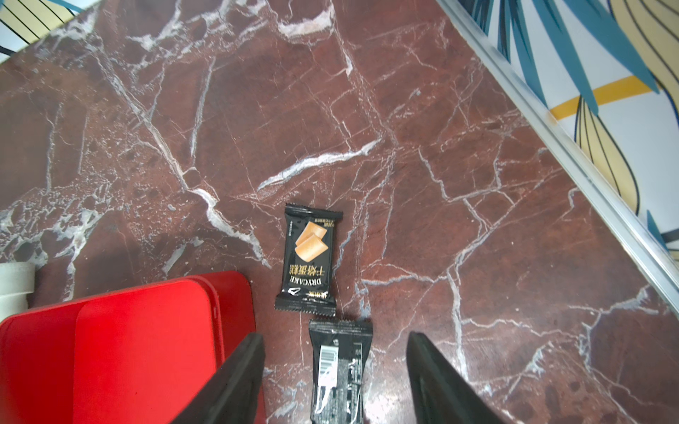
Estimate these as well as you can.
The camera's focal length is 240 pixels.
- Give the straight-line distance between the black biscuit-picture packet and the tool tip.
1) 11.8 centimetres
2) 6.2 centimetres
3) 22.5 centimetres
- 1
